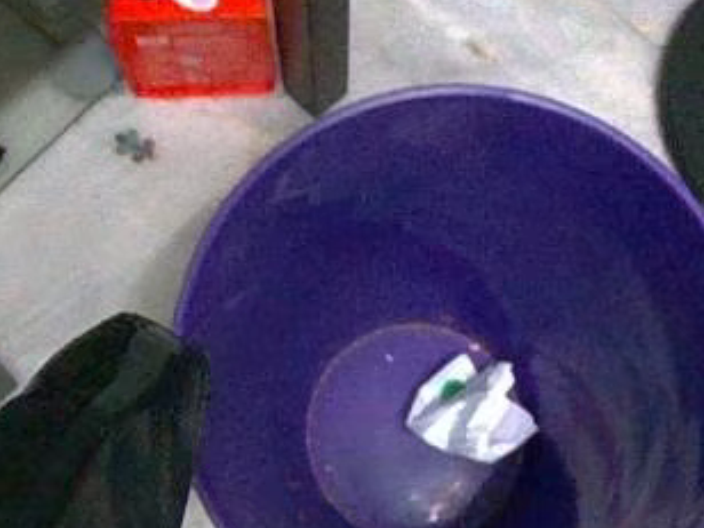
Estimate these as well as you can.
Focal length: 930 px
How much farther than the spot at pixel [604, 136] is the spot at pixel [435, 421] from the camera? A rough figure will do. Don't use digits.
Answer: nine inches
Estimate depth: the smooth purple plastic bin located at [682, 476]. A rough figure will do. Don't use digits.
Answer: eighteen inches
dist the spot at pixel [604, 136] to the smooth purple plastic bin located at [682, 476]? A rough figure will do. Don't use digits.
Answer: seven inches
